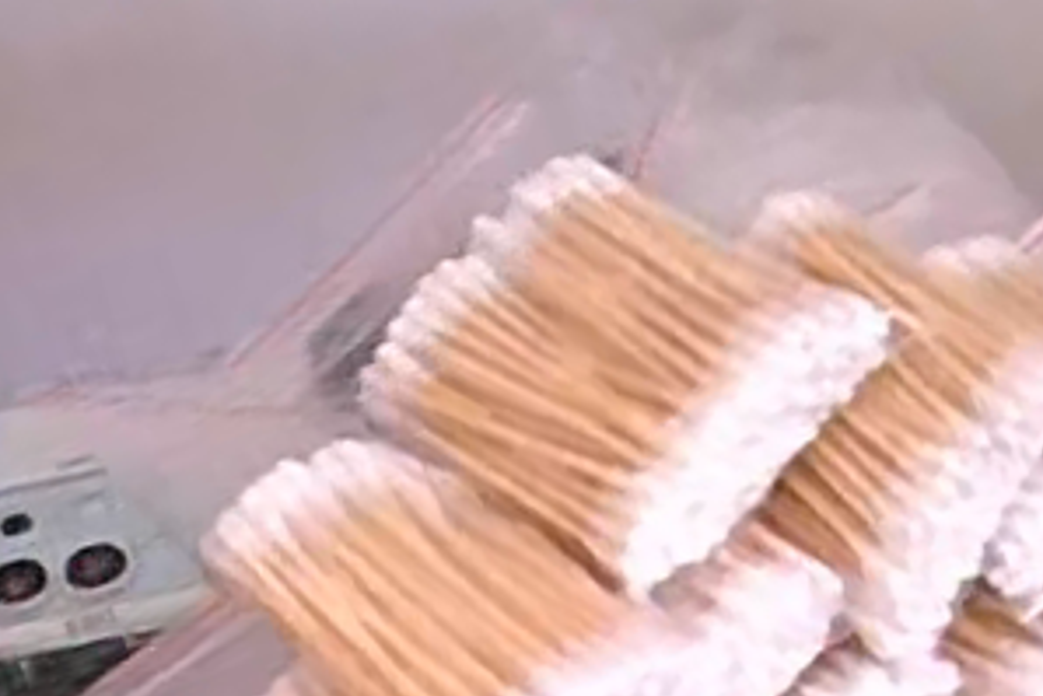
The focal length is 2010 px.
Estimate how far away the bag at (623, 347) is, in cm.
36.4
